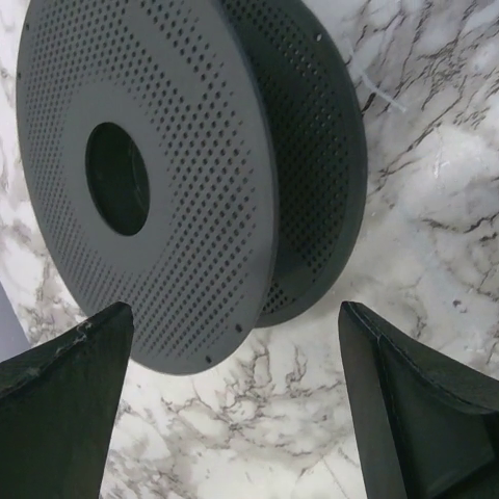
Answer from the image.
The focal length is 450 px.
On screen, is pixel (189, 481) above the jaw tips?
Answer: no
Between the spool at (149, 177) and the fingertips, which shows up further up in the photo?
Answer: the spool at (149, 177)
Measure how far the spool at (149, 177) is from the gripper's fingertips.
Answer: approximately 3.2 inches
